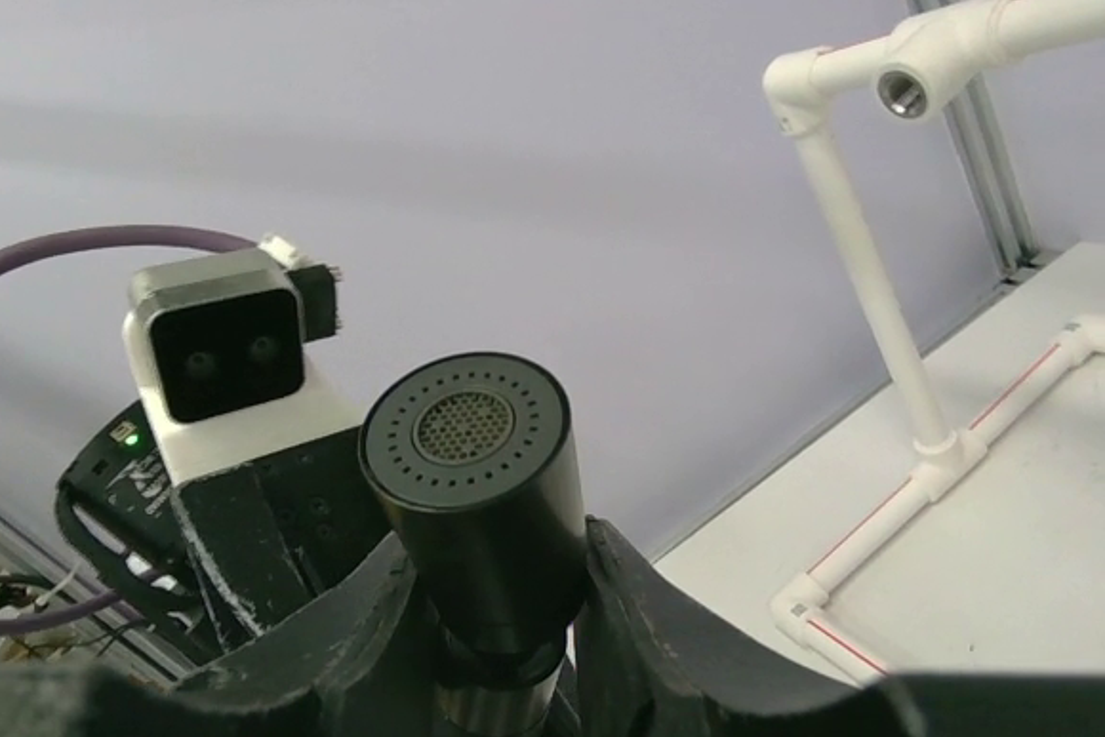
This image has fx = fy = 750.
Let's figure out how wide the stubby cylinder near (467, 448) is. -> Somewhere near 0.026 m.
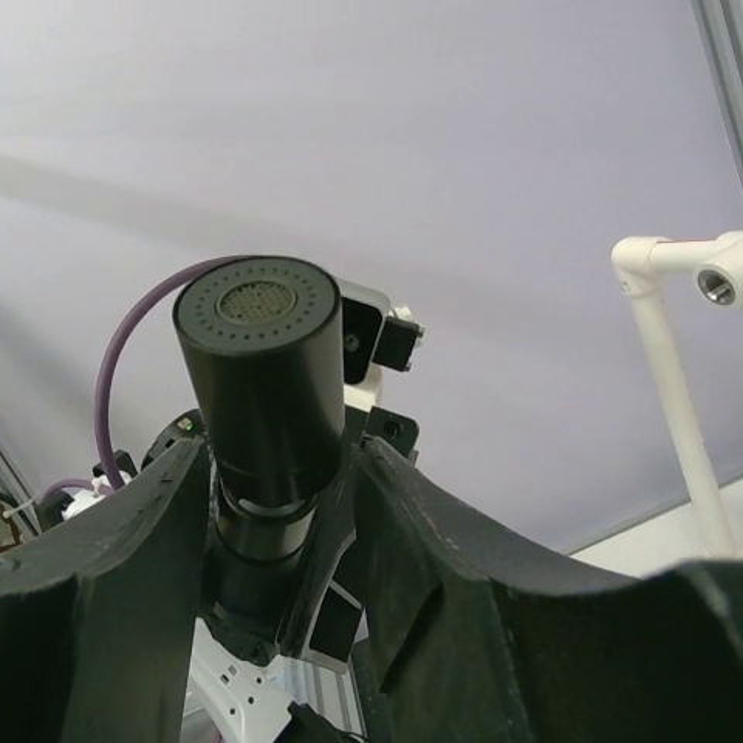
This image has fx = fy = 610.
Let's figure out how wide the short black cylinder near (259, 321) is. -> Somewhere near 0.027 m.
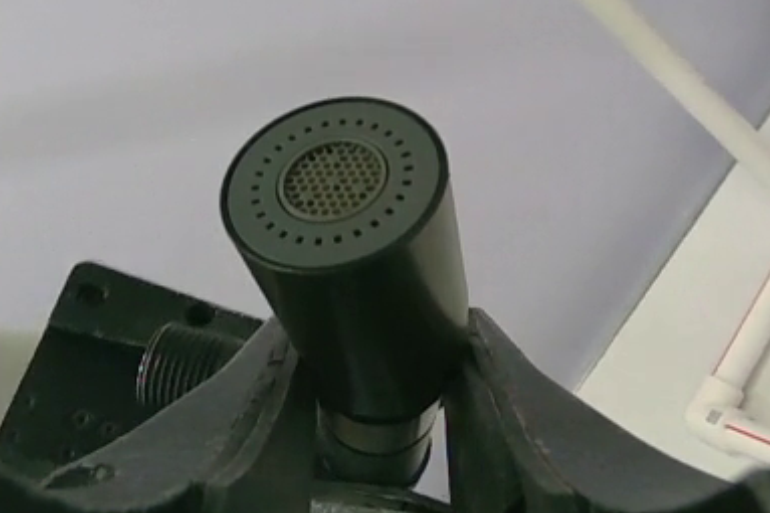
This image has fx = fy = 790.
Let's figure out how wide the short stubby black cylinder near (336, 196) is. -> Somewhere near 0.025 m.
